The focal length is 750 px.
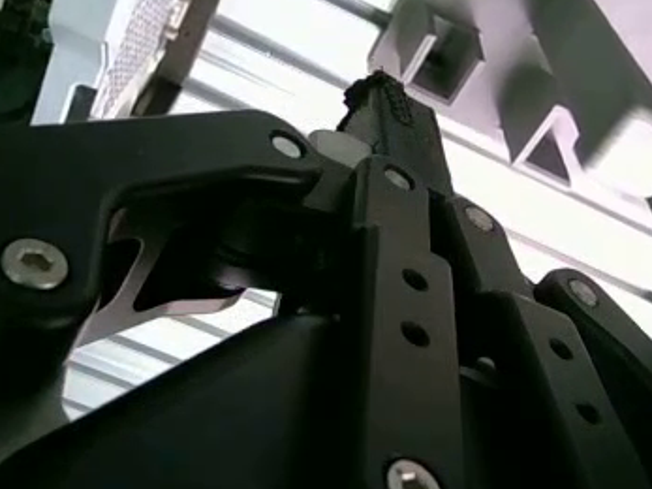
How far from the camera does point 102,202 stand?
88mm

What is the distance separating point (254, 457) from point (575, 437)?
35 mm

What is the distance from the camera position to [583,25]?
311mm

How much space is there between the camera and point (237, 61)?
0.38 metres

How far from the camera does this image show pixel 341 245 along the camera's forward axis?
11.0 cm

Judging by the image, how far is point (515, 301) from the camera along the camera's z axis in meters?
0.10

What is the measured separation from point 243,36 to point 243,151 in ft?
0.93

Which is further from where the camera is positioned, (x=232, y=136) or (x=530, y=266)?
(x=530, y=266)

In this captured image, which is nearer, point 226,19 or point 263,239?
point 263,239

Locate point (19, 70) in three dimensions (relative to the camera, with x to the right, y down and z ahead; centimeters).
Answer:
(-15.2, -8.6, 36.4)

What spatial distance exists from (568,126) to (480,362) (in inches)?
12.14

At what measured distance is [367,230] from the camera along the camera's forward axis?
102 millimetres

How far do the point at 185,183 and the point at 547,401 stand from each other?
0.05 metres

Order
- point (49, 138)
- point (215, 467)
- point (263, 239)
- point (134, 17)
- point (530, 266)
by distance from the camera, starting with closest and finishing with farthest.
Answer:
point (215, 467) → point (49, 138) → point (263, 239) → point (134, 17) → point (530, 266)

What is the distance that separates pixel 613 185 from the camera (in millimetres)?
246

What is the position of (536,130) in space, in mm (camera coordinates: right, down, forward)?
(99, -54, 347)

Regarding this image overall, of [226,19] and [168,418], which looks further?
[226,19]

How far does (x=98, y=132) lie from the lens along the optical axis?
0.10 metres

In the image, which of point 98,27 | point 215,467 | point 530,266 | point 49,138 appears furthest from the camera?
point 530,266

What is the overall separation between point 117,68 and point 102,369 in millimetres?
324

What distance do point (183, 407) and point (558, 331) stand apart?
53mm

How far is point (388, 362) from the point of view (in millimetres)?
81

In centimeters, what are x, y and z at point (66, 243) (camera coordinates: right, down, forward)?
(-2.8, 0.0, 8.0)
